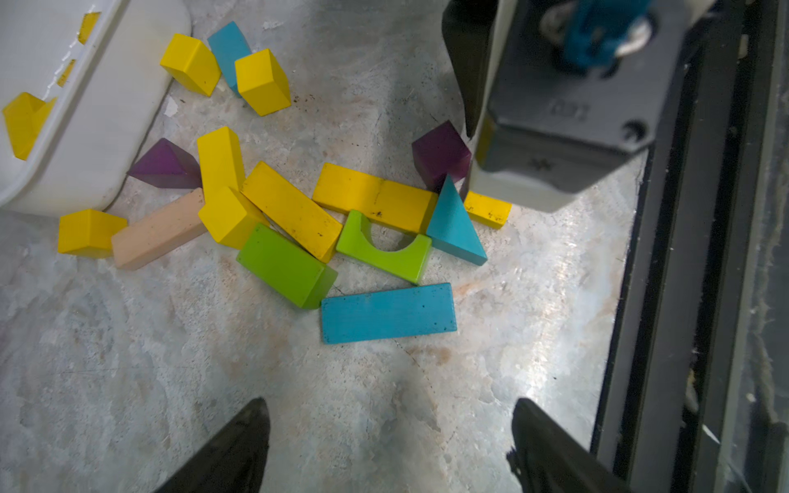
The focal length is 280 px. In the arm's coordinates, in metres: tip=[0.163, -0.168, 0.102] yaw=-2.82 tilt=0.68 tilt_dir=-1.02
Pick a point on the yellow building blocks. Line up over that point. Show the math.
Yellow building blocks: pixel (290, 208)
Going straight down, the gripper lands at: (415, 357)
Gap right in the image ≈ -0.089 m
Gap up in the image ≈ 0.100 m
Image right, in the arm's axes = (cos(yaw), sin(yaw)) = (cos(-2.82), sin(-2.82)) = (-0.949, -0.316)
Image up, in the arm's axes = (-sin(yaw), cos(yaw)) = (0.316, -0.949)
Move = gap right × image right + gap up × image up = -0.089 × (-0.949, -0.316) + 0.100 × (0.316, -0.949) = (0.116, -0.067) m
New position = tip + move = (0.163, -0.168) + (0.116, -0.067) = (0.279, -0.235) m
Length of the move = √(0.116² + (-0.067)²) = 0.134 m
Already lined up (within 0.02 m)? 0.134 ≥ 0.02, so no
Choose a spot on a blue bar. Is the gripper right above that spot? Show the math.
Blue bar: pixel (386, 313)
Going straight down, the gripper lands at: (415, 357)
Gap right in the image ≈ -0.017 m
Gap up in the image ≈ 0.028 m
Image right, in the arm's axes = (cos(yaw), sin(yaw)) = (cos(-2.82), sin(-2.82)) = (-0.949, -0.316)
Image up, in the arm's axes = (-sin(yaw), cos(yaw)) = (0.316, -0.949)
Move = gap right × image right + gap up × image up = -0.017 × (-0.949, -0.316) + 0.028 × (0.316, -0.949) = (0.025, -0.021) m
New position = tip + move = (0.163, -0.168) + (0.025, -0.021) = (0.188, -0.189) m
Length of the move = √(0.025² + (-0.021)²) = 0.033 m
Lined up (within 0.02 m)? 0.033 ≥ 0.02, so no
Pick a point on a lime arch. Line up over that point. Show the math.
Lime arch: pixel (382, 260)
Going straight down, the gripper lands at: (415, 357)
Gap right in the image ≈ -0.017 m
Gap up in the image ≈ 0.059 m
Image right, in the arm's axes = (cos(yaw), sin(yaw)) = (cos(-2.82), sin(-2.82)) = (-0.949, -0.316)
Image up, in the arm's axes = (-sin(yaw), cos(yaw)) = (0.316, -0.949)
Move = gap right × image right + gap up × image up = -0.017 × (-0.949, -0.316) + 0.059 × (0.316, -0.949) = (0.035, -0.051) m
New position = tip + move = (0.163, -0.168) + (0.035, -0.051) = (0.198, -0.219) m
Length of the move = √(0.035² + (-0.051)²) = 0.062 m
Already lined up (within 0.02 m)? 0.062 ≥ 0.02, so no
